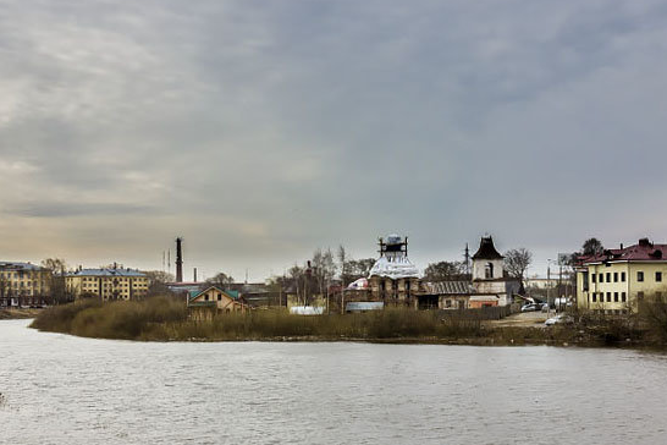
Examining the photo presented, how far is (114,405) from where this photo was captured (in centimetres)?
3637

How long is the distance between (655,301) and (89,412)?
5038 cm

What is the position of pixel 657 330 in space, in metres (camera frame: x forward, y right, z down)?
(69.06, 24.58, 8.20)

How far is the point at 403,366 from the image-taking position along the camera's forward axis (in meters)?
55.3

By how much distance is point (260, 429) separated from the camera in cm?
2943

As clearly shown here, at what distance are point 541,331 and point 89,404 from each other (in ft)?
161

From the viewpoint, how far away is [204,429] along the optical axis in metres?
29.6

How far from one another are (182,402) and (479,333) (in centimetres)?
4640

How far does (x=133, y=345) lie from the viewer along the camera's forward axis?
261 ft

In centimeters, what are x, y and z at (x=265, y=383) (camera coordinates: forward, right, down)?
(4486, -318, 765)

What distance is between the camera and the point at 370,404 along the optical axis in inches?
1415

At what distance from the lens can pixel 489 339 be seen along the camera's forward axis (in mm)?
76712

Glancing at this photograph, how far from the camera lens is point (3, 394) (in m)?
40.2

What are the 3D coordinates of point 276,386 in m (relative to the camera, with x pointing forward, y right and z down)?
(43.03, -2.55, 7.51)

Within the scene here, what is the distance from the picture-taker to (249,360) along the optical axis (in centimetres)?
6104
